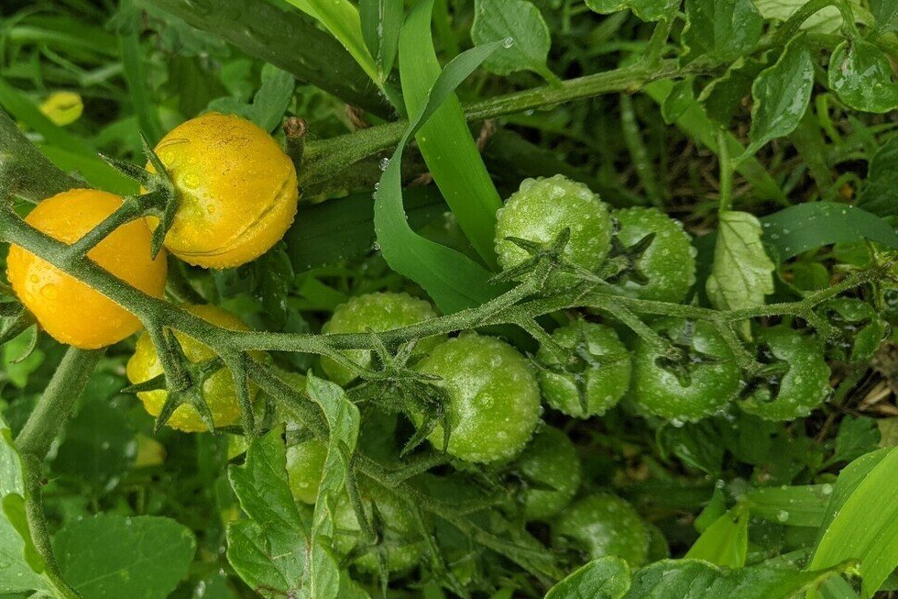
At its longest, the tomato cluster near x=465, y=360 measures roughly 5.7 inches.
A gripper closing on the tomato calyx near x=148, y=200 needs an opening of about 0.8 inches.
The tomato cluster near x=465, y=360 has a width of 2.8 inches.
Edge to edge, the ripe yellow tomato near x=72, y=293 spans 1.0 inches.
To grasp the green cherry tomato near x=484, y=397, the gripper must open about 0.9 inches.
The distance of the ripe yellow tomato near x=72, y=293 from the tomato calyx near x=148, y=200 is about 0.8 inches.
